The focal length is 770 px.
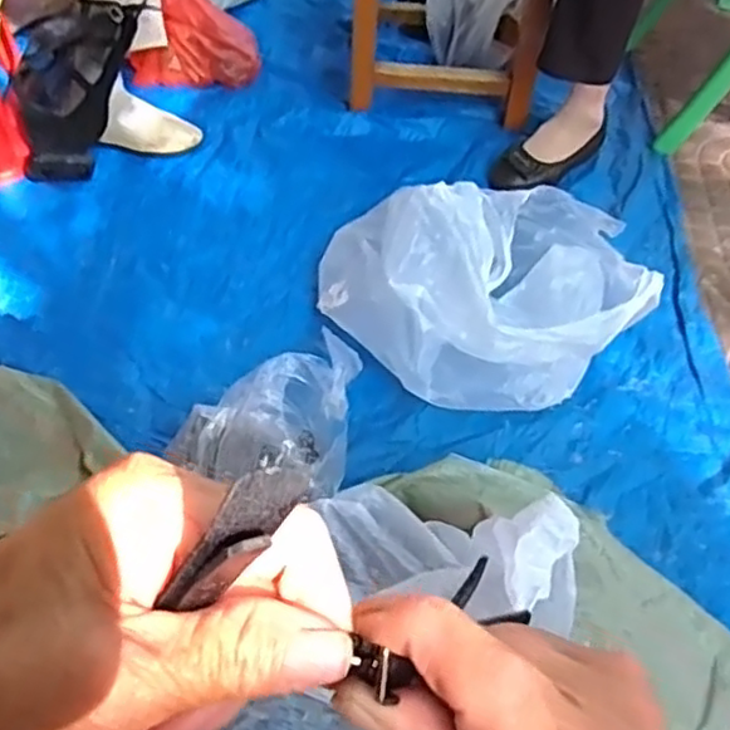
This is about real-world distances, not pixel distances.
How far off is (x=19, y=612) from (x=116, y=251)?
3.554ft

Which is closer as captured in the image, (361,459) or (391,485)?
(391,485)

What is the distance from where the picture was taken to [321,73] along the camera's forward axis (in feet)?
4.778

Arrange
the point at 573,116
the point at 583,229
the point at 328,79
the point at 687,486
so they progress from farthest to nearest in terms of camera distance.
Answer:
the point at 328,79
the point at 573,116
the point at 583,229
the point at 687,486

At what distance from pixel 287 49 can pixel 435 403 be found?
0.844 meters

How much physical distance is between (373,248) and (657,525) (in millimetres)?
523

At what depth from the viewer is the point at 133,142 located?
4.188ft

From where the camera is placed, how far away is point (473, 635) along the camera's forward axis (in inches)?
7.05

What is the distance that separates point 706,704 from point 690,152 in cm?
96.7

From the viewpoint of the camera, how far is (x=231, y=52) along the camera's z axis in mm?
1403

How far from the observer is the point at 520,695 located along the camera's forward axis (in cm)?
17.1

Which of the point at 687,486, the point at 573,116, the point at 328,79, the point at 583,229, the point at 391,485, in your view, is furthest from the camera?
the point at 328,79

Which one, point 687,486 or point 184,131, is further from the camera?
point 184,131

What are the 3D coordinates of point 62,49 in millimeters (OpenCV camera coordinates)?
(-469, -486, 1206)

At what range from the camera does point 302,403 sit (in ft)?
2.904

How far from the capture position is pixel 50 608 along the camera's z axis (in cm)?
16.4

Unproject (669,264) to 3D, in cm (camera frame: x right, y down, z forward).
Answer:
(47.1, -15.5, 121.3)

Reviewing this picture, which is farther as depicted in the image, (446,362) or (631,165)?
(631,165)

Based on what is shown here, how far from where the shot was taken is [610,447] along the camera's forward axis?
99.9 centimetres

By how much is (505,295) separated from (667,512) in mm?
361

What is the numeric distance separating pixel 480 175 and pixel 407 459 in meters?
0.563

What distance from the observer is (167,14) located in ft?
4.441

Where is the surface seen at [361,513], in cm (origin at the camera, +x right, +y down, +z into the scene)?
(-0.4, 15.2, 77.9)
